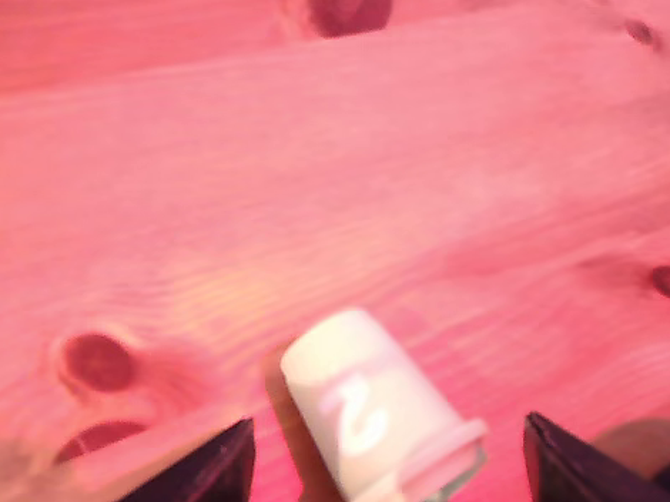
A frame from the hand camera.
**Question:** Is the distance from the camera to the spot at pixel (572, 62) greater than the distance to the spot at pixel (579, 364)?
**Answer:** Yes.

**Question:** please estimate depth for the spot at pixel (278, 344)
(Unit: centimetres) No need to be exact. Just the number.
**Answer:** 16

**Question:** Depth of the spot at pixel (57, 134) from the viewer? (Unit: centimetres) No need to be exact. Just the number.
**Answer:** 17

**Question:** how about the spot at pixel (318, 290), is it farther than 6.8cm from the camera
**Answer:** Yes.

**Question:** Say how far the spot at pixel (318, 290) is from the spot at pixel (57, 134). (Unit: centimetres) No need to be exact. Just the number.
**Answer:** 8

